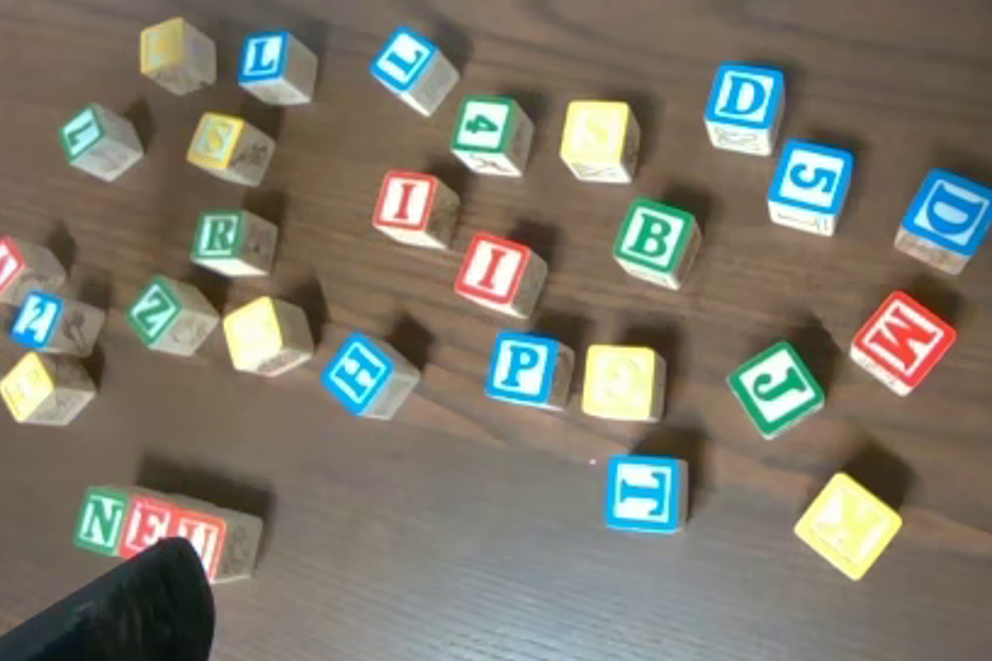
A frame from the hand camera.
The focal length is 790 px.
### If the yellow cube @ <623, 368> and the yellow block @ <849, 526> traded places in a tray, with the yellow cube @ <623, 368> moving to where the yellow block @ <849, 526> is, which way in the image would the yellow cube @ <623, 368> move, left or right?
right

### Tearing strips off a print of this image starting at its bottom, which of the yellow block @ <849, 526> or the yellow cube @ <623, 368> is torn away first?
the yellow block

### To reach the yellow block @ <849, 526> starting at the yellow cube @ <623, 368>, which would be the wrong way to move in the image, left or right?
left

